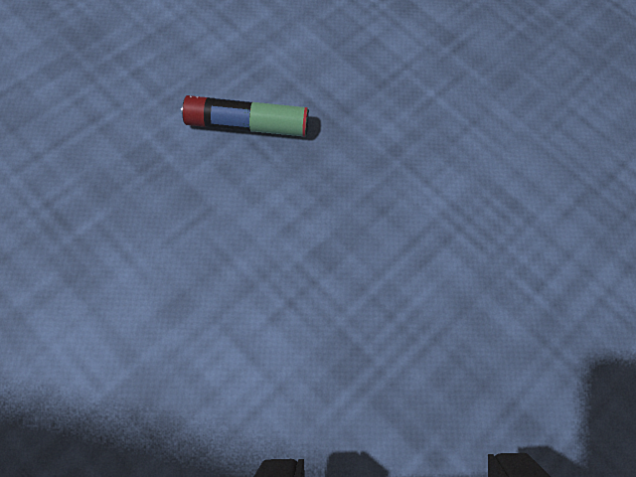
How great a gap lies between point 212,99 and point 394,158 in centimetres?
6.8

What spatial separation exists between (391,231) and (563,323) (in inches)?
2.57

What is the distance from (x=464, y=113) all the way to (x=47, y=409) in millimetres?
174

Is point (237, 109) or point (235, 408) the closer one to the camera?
point (235, 408)

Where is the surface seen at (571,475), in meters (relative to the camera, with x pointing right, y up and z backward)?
(0.076, -0.071, -0.169)

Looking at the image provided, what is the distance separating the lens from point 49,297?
0.615 ft

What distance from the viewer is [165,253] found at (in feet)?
0.64

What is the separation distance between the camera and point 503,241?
19.9 cm

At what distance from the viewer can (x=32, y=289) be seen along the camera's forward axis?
0.19 metres

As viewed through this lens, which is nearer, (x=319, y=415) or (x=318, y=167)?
(x=319, y=415)

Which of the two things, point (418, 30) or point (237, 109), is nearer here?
point (237, 109)

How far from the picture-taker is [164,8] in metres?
0.24

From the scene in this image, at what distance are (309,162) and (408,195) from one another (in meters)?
0.04

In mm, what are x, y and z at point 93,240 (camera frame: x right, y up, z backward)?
(-74, -1, -196)

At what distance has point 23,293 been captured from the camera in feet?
0.62

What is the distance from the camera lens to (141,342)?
0.599 ft

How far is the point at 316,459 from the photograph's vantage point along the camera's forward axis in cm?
17.0

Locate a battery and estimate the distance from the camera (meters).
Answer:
(244, 115), 0.205 meters
